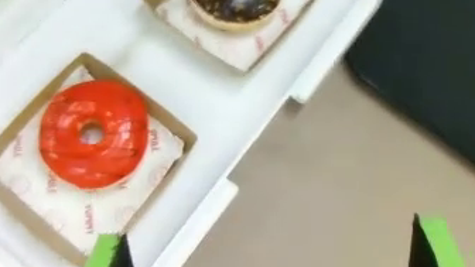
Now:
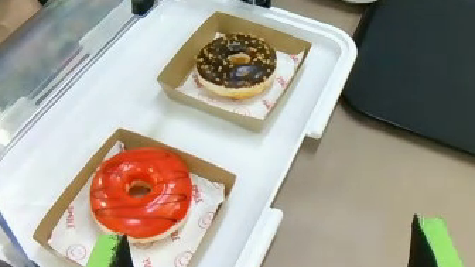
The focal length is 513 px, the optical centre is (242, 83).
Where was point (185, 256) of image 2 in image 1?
[128, 212]
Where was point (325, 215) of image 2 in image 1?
[286, 193]
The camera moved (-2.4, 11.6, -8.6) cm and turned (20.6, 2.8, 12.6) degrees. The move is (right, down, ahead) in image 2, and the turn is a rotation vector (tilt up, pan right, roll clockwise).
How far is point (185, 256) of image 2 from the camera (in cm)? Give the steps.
Match in image 1: (128, 212)
Lens distortion: too large to triangulate
Depth by eye ≈ 43.0 cm
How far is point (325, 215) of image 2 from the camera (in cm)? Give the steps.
Match in image 1: (286, 193)
Lens distortion: small
Without the rotation = (286, 193) rotated by (-20.6, -2.8, -12.6) degrees = (314, 397)
Disparity in y = 397 - 215 = 182 px
Pixels from centre = 397 - 83 = 314 px
Depth = (focal length · move down - pixels from centre · move ahead) / disparity = (513 · 11.6 - 314 · (-8.6)) / 182 = (5950.8 - (-2700.4)) / 182 = 8651.2 / 182 = 47.5 cm
